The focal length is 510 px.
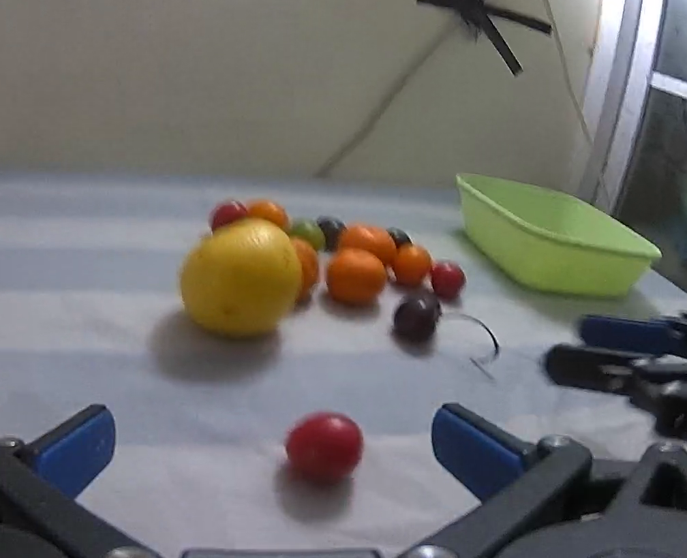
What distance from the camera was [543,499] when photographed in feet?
0.238

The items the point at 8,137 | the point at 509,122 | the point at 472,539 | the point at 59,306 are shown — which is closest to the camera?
the point at 472,539

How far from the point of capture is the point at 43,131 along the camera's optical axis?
479mm

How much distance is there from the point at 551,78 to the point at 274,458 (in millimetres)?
711

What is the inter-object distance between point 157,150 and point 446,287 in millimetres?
373

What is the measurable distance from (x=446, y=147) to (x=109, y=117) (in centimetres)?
43.8

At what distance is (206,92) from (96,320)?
0.362m

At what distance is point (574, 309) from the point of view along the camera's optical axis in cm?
40.0

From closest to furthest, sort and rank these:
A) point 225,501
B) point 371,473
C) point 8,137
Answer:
1. point 225,501
2. point 371,473
3. point 8,137

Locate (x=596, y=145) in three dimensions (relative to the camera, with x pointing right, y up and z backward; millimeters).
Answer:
(412, 213, -729)

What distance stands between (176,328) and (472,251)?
0.305 meters

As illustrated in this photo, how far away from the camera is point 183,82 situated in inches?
20.36

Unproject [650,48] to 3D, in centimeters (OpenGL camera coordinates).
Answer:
(49.4, 35.7, -63.0)

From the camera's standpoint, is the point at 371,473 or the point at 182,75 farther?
the point at 182,75

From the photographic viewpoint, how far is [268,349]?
26.9 cm

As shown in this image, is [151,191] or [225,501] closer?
[225,501]

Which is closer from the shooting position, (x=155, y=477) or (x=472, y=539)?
(x=472, y=539)

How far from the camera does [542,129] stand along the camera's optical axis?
725mm

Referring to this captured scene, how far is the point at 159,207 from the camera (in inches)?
17.19

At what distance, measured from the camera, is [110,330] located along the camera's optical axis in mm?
252

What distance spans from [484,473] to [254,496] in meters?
0.103

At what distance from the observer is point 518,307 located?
0.385 metres

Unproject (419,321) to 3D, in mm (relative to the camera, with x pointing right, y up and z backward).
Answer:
(45, -25, -295)
